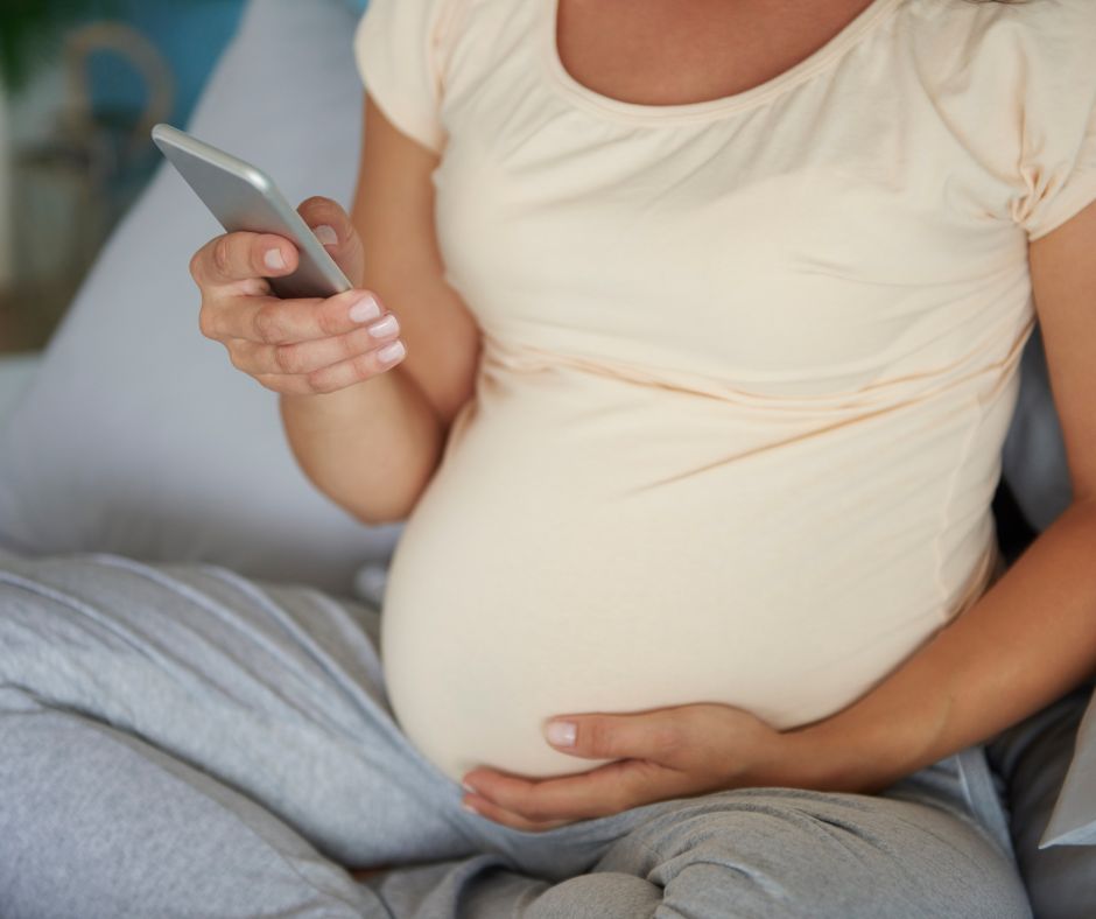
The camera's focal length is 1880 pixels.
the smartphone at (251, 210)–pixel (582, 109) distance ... 26.7 cm
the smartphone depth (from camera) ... 92.3 cm
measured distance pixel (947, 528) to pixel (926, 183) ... 21.1 cm
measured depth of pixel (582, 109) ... 111.4 cm
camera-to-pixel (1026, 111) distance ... 102.2 cm
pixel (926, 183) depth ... 104.0 cm
